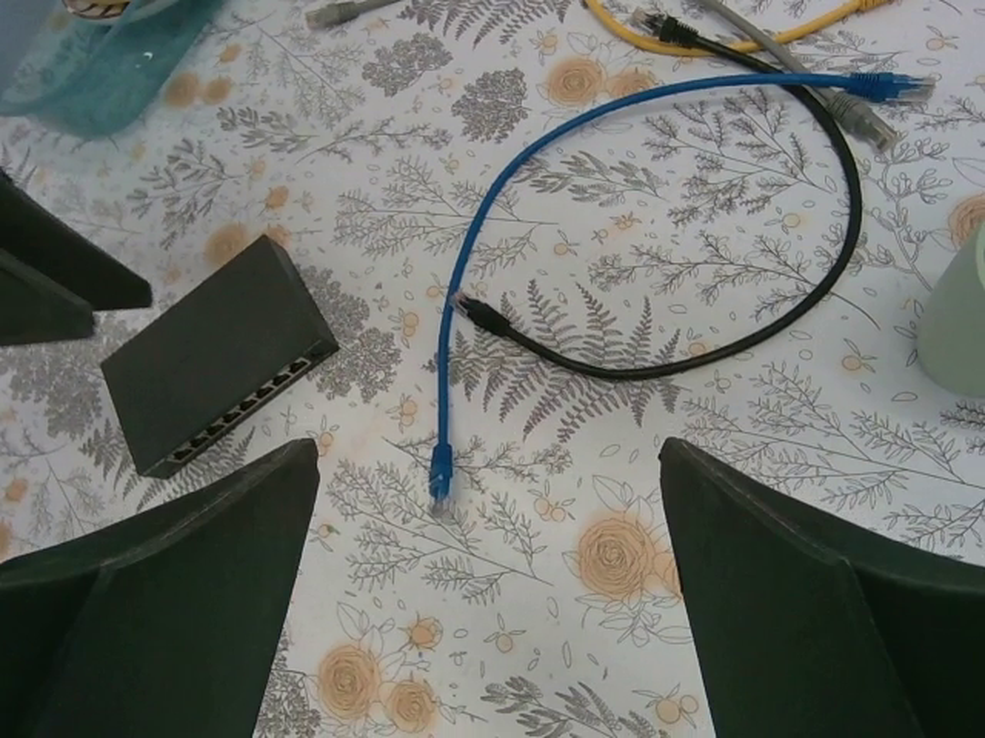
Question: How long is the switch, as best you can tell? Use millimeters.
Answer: I'd put the switch at 164 millimetres.

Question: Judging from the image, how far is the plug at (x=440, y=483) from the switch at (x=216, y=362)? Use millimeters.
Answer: Roughly 188 millimetres in a straight line.

